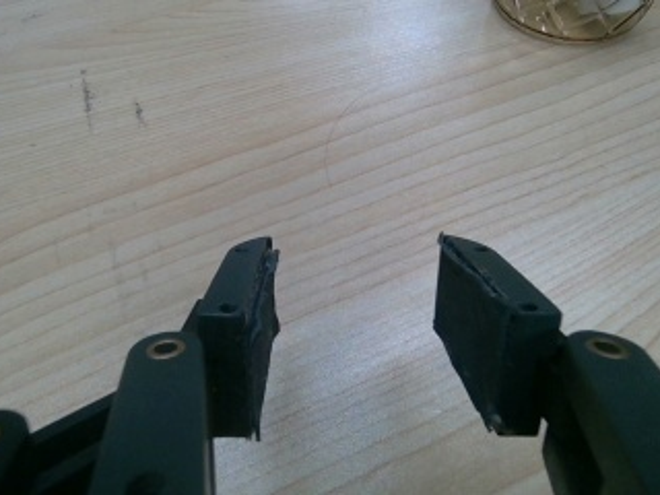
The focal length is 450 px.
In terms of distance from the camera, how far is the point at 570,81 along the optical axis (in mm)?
200

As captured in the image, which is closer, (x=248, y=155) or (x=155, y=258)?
(x=155, y=258)

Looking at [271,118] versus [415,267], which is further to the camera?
[271,118]

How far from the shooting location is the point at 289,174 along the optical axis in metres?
0.17

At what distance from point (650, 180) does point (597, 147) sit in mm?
22

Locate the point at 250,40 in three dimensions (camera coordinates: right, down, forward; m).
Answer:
(-0.038, -0.100, 0.213)

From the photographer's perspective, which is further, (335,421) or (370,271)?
(370,271)

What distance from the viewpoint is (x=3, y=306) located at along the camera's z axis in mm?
143

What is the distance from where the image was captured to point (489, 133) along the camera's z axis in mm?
184

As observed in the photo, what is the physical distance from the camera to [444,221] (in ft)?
0.53

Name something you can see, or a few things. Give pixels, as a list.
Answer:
- cup (574, 15)

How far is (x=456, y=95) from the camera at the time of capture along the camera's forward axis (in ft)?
0.64

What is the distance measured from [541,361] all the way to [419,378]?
6.2 centimetres

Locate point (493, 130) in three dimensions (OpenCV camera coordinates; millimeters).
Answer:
(66, -47, 185)

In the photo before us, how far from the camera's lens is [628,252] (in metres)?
0.16

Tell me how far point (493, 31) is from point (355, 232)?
133mm

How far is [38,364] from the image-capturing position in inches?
5.27
